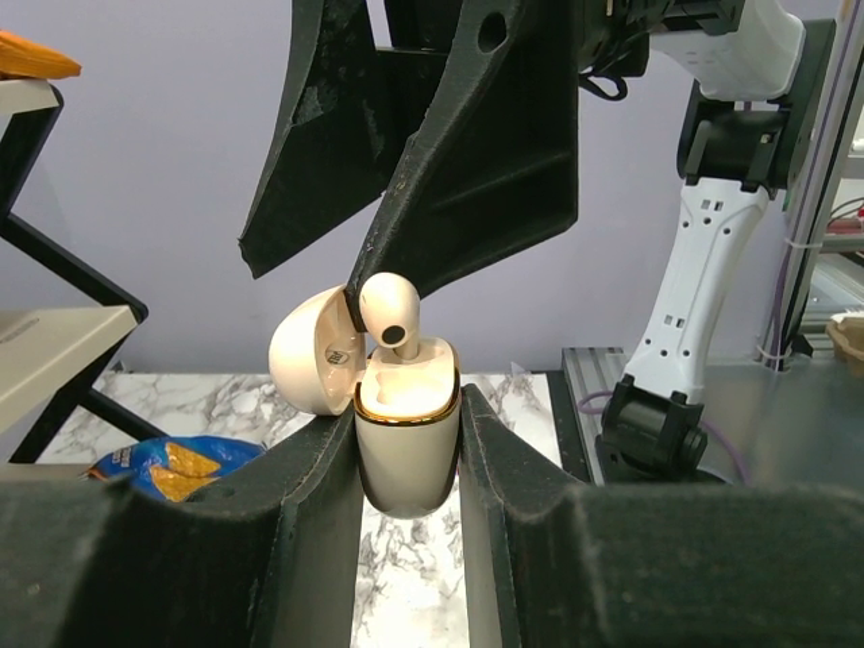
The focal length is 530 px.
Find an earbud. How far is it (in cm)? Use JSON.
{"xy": [388, 296], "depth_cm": 12.4}
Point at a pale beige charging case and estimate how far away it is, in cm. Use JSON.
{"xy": [407, 398], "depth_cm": 11.1}
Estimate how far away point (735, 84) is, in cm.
38.0
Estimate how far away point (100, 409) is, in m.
0.603
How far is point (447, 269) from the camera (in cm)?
15.8
